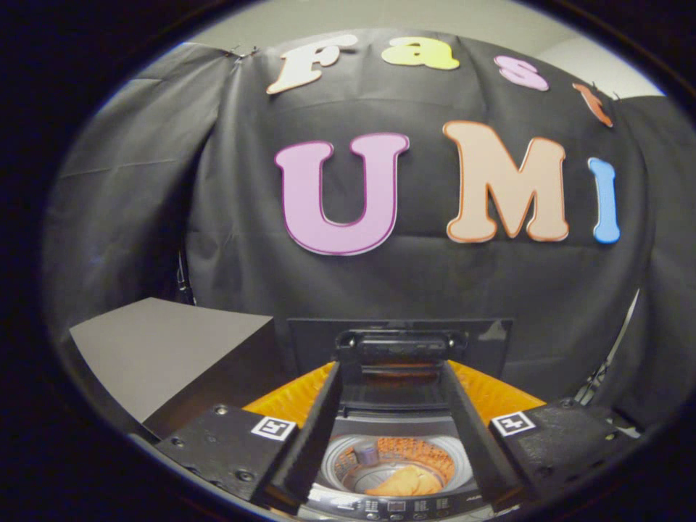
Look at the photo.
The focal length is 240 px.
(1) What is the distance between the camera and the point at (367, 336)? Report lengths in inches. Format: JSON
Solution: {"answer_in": 12.7}
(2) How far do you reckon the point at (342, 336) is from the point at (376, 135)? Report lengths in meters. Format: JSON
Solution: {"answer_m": 0.454}
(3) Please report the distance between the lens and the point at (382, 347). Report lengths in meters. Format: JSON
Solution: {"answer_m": 0.312}
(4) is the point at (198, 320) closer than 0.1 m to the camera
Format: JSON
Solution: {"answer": false}
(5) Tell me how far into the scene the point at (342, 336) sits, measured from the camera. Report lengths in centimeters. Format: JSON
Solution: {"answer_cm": 32.9}
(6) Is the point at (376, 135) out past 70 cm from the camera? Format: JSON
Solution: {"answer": false}
